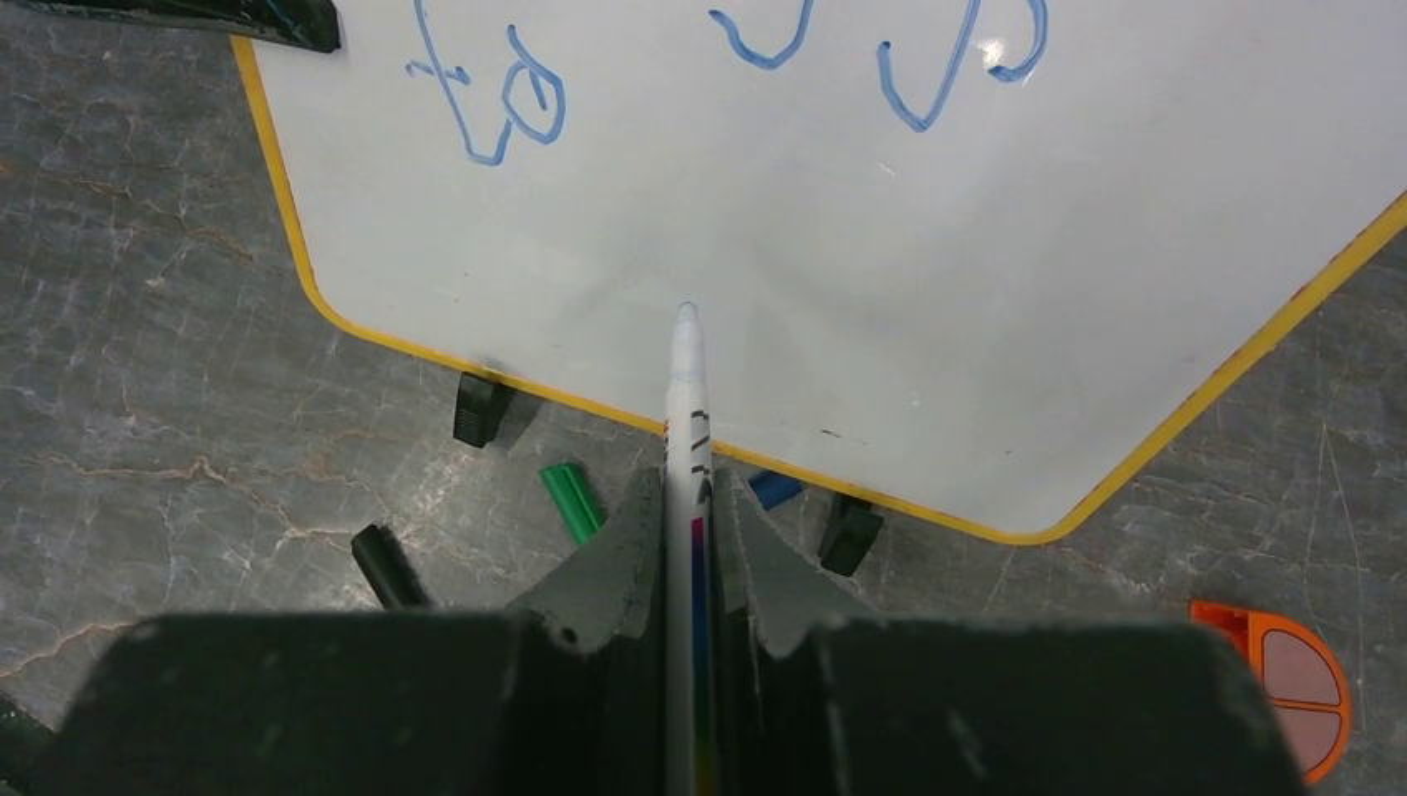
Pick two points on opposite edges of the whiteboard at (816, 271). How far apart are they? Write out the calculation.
Actual size ≈ 32.6 cm
Edges: (301, 271), (1351, 271)
Size in pixels = 1351 − 301 = 1050 px
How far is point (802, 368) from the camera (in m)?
0.245
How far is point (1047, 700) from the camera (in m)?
0.032
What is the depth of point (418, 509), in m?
0.290
